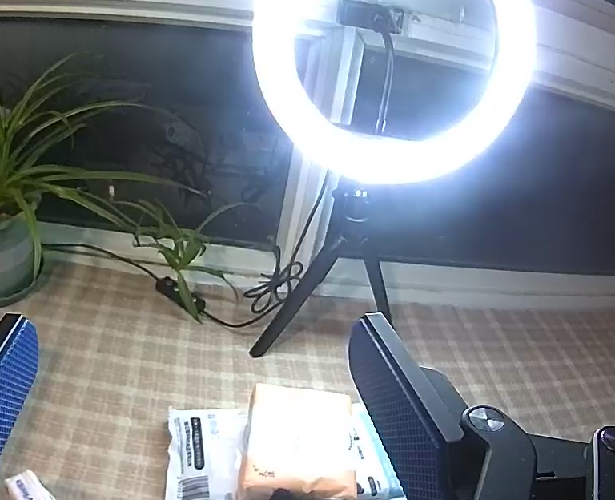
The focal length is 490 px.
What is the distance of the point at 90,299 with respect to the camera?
1.781 ft

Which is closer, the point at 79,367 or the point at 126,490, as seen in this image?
the point at 126,490

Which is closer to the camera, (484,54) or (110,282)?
(484,54)

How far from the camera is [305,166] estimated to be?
22.83 inches

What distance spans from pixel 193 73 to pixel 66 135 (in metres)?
0.171

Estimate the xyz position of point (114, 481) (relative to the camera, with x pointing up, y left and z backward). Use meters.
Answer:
(-0.198, 0.148, -0.357)

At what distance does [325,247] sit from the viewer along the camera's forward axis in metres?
0.512

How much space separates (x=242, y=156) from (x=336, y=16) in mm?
219

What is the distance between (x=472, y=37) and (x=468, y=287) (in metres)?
0.370

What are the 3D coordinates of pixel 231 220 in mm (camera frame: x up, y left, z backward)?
(39, 101, -651)

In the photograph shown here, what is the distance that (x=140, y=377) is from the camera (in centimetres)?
46.5

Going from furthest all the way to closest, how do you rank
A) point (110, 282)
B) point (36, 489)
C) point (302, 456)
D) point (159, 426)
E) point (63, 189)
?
point (110, 282) > point (63, 189) > point (159, 426) > point (302, 456) > point (36, 489)

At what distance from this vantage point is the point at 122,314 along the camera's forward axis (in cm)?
53.6

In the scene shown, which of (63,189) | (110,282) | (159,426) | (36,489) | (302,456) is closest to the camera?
(36,489)

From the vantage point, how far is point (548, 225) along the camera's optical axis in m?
0.737

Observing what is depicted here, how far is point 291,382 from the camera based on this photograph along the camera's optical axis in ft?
1.675

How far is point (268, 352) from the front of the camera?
21.34 inches

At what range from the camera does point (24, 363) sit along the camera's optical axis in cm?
9.6

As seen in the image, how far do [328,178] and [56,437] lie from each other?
0.405 metres

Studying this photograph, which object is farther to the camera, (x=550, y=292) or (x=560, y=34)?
(x=550, y=292)

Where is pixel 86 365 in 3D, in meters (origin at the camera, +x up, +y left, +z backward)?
(-0.123, 0.218, -0.456)

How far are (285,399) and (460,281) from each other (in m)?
0.422

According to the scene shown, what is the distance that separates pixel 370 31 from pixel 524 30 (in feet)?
0.602
